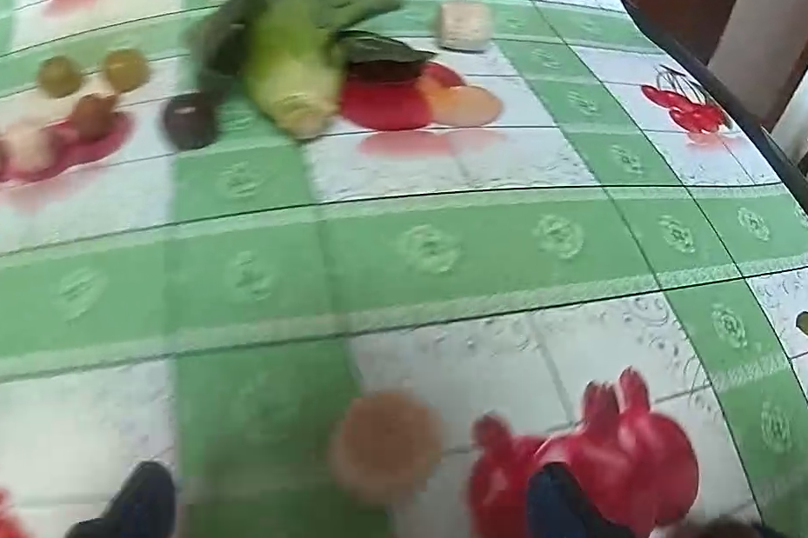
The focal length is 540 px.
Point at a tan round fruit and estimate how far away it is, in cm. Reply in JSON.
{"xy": [388, 447], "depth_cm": 13.4}
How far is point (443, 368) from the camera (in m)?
0.173
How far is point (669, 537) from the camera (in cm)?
14.2
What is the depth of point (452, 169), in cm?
22.5
